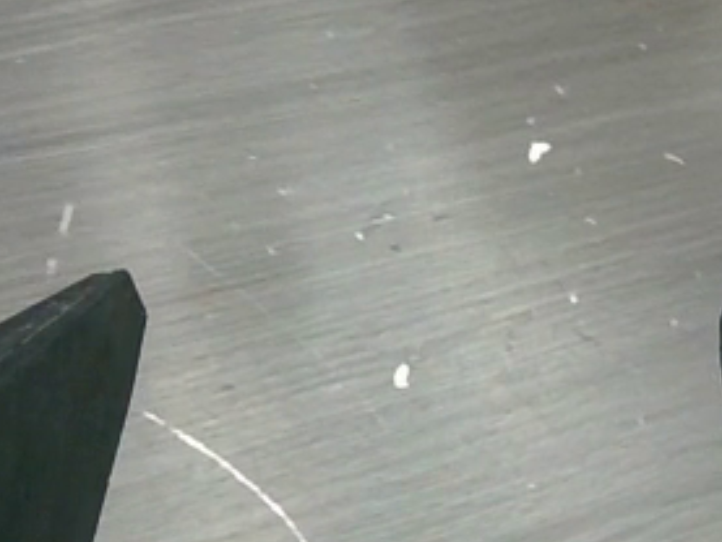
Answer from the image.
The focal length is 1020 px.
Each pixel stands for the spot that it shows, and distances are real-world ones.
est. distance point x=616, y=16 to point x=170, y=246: 8.2 inches
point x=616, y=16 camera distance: 16.6 inches
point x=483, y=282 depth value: 16.2 inches
